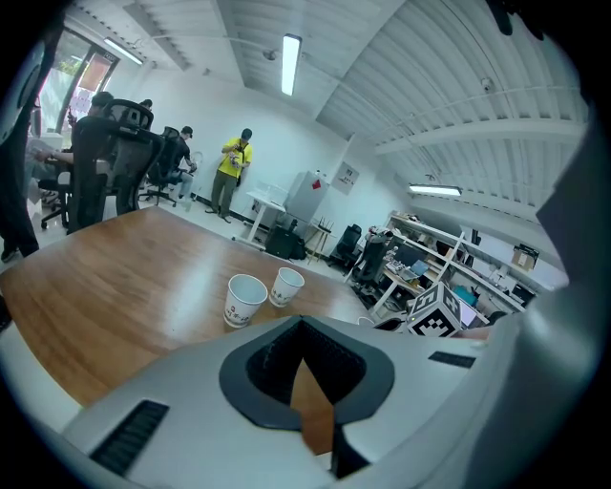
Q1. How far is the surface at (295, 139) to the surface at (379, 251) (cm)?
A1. Straight line: 269.3 cm.

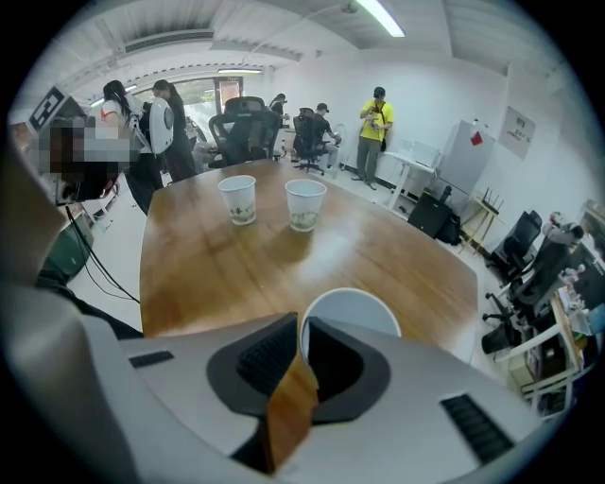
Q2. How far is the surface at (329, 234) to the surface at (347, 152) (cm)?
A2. Straight line: 330.8 cm.

